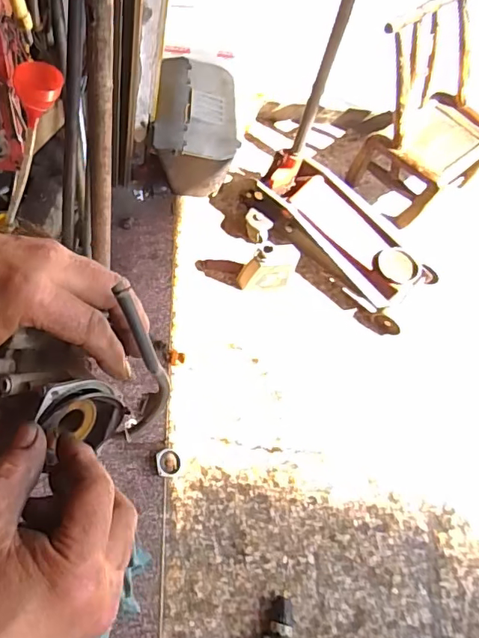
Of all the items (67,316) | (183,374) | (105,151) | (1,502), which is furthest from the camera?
(183,374)

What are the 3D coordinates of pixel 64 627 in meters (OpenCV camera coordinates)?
(-0.078, 0.129, 0.221)

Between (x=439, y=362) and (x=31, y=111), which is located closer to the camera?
(x=31, y=111)

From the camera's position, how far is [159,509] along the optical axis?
3.830 feet

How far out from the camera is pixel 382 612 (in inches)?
48.17

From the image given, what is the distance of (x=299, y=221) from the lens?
4.640 ft

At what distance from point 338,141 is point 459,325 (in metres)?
0.643

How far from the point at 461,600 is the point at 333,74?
138.0 cm

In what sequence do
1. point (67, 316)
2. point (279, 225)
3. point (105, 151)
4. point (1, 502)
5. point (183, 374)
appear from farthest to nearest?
point (279, 225) → point (183, 374) → point (105, 151) → point (67, 316) → point (1, 502)

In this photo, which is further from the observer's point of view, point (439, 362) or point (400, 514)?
point (439, 362)

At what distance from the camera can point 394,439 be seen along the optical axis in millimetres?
1381

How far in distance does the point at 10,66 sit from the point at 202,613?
3.662 ft

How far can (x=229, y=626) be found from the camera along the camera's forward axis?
1.132m

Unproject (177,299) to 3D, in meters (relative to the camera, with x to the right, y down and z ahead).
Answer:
(-0.188, -0.065, 1.371)

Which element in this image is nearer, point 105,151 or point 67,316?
point 67,316

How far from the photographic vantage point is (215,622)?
112.6cm

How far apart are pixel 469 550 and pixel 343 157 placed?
3.541 feet

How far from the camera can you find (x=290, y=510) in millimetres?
1249

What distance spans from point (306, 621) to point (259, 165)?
3.845 feet

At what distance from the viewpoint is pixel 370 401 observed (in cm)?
139.7

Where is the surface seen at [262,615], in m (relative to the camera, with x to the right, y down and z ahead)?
(0.016, 0.590, 1.160)

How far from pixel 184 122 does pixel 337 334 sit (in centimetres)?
69.4

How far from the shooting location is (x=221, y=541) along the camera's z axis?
118.9 cm
